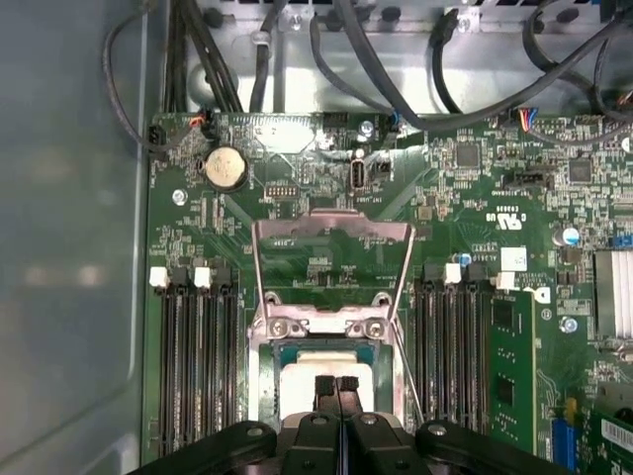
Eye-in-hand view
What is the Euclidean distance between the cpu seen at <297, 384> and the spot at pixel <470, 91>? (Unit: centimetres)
18.0 centimetres

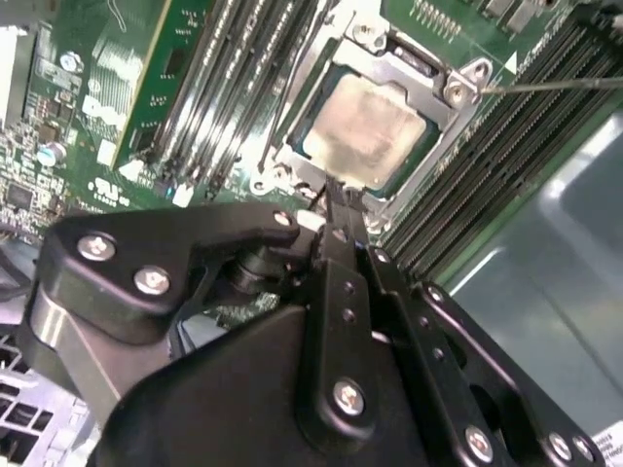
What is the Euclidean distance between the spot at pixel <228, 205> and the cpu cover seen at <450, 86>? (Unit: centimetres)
10.9 centimetres

